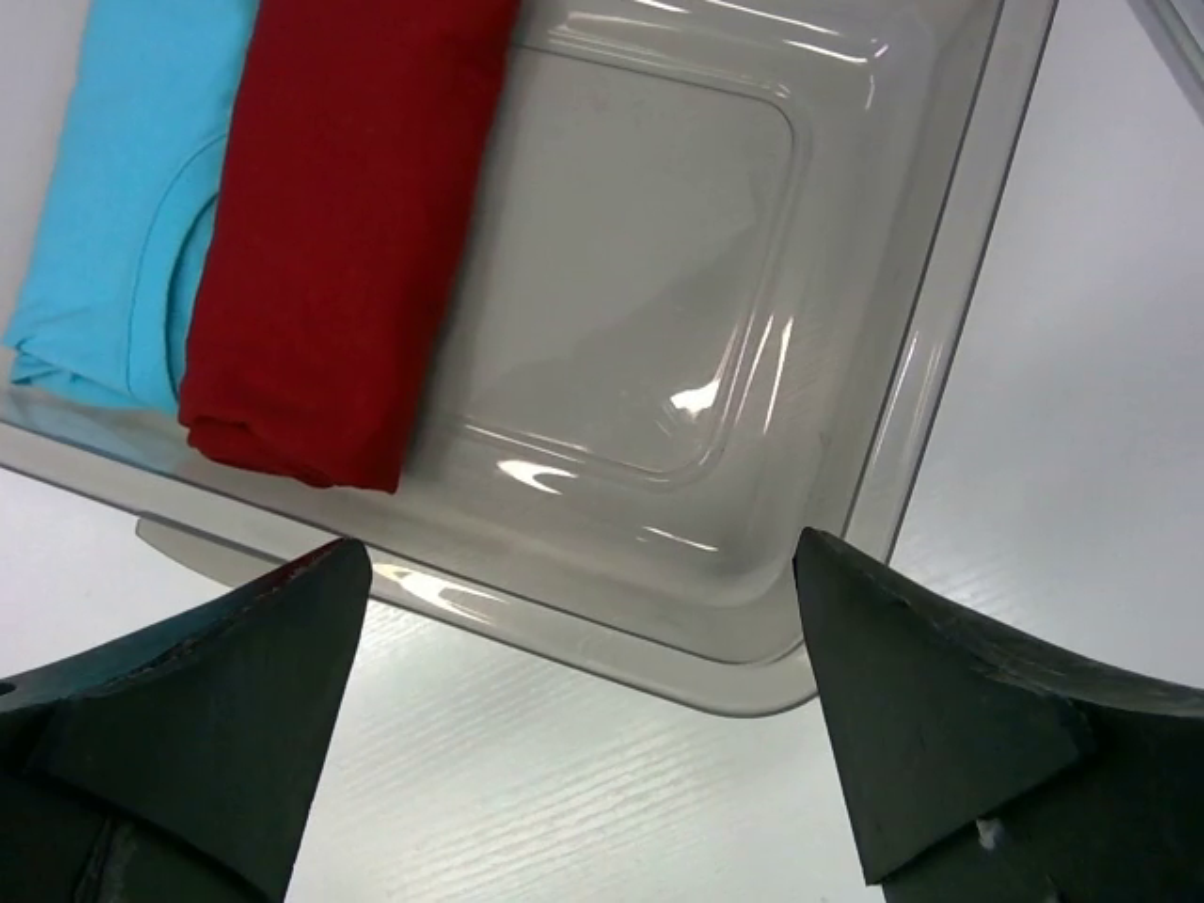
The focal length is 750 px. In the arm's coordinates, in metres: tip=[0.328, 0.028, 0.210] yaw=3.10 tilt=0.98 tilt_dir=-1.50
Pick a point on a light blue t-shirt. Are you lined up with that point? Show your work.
Light blue t-shirt: pixel (98, 330)
Spot straight below the gripper: (666, 540)
Gap right in the picture ≈ -0.243 m
Gap up in the picture ≈ 0.095 m
Picture right, in the arm's axes = (cos(yaw), sin(yaw)) = (cos(3.10), sin(3.10)) = (-0.999, 0.042)
Picture up, in the arm's axes = (-sin(yaw), cos(yaw)) = (-0.042, -0.999)
Move = gap right × picture right + gap up × picture up = -0.243 × (-0.999, 0.042) + 0.095 × (-0.042, -0.999) = (0.239, -0.105) m
New position = tip + move = (0.328, 0.028) + (0.239, -0.105) = (0.567, -0.077) m
Distance to move = √(0.239² + (-0.105)²) = 0.261 m
Lined up (within 0.02 m)? 0.261 ≥ 0.02, so no
